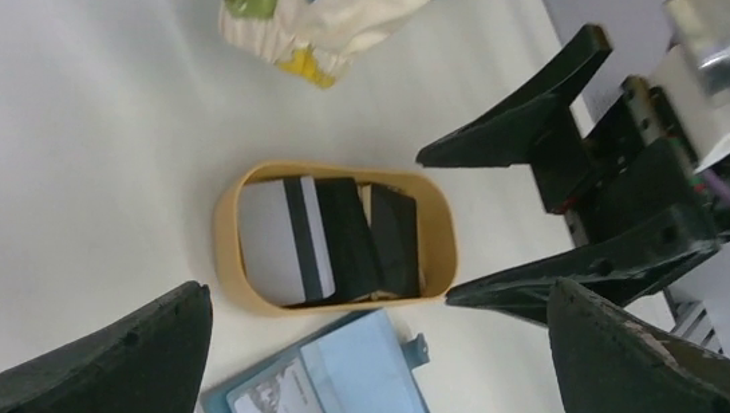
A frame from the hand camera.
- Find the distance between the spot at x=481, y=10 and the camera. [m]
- Depth: 0.637 m.
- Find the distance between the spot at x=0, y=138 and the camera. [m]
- Depth: 0.336 m.
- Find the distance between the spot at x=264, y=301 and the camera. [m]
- Depth: 0.357 m.
